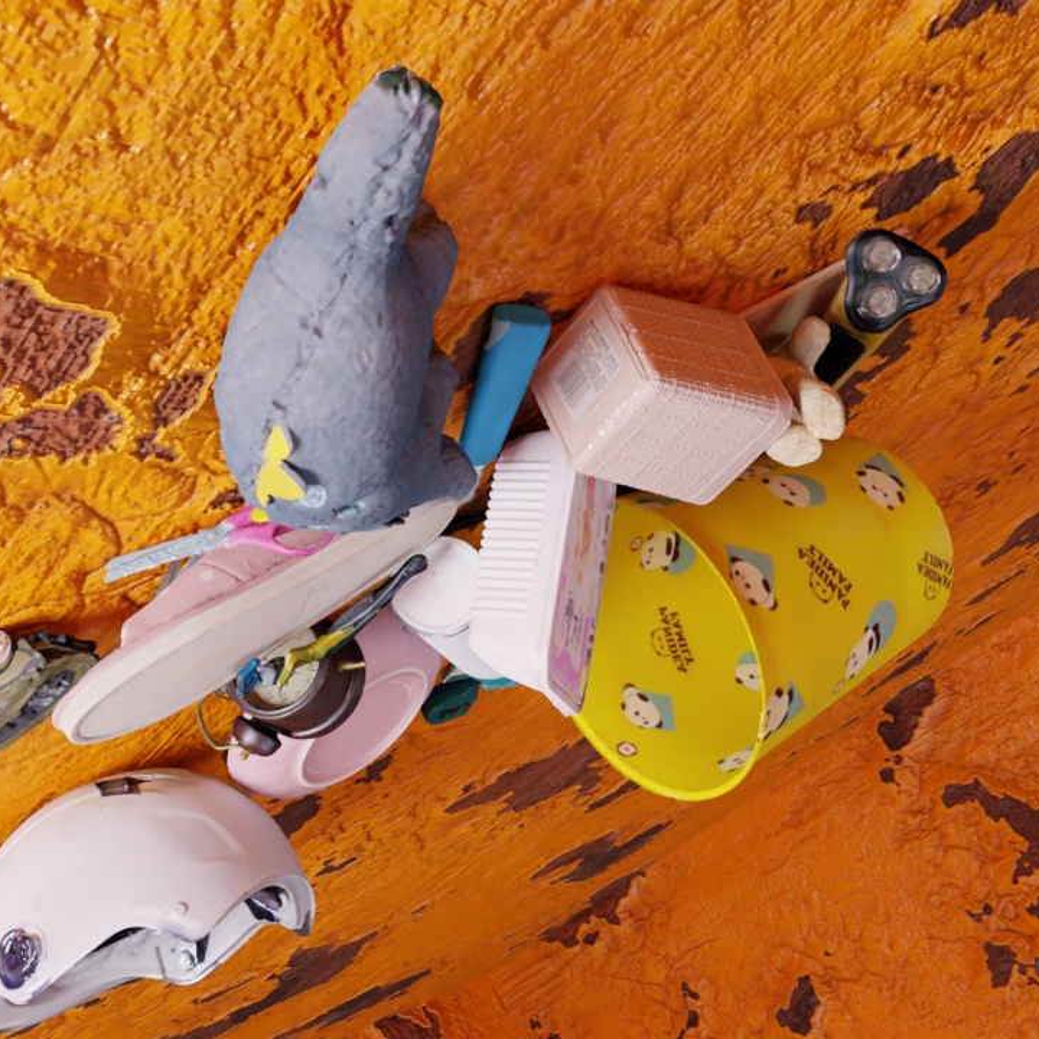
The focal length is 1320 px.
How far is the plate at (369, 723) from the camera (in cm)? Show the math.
Opposite edges: (258, 794), (424, 642)
True size parallel to the image plane ≈ 16.8 cm
Apparent size = sqrt((424 - 258)^2 + (794 - 642)^2) = 225 px
Depth = focal length * true size / apparent size = 1320 * 16.8 / 225 = 98.6 cm
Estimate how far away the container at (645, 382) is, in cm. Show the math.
Opposite edges: (537, 365), (788, 427)
True size parallel to the image plane ≈ 14.6 cm
Apparent size = sqrt((788 - 537)^2 + (427 - 365)^2) = 259 px
Depth = focal length * true size / apparent size = 1320 * 14.6 / 259 = 74.4 cm
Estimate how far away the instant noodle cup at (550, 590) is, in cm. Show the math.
Opposite edges: (556, 437), (514, 681)
True size parallel to the image plane ≈ 15.6 cm
Apparent size = sqrt((556 - 514)^2 + (681 - 437)^2) = 248 px
Depth = focal length * true size / apparent size = 1320 * 15.6 / 248 = 83.0 cm
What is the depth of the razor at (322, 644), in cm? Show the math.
Opposite edges: (235, 690), (428, 565)
True size parallel to the image plane ≈ 13.8 cm
Apparent size = sqrt((428 - 235)^2 + (690 - 565)^2) = 230 px
Depth = focal length * true size / apparent size = 1320 * 13.8 / 230 = 79.2 cm
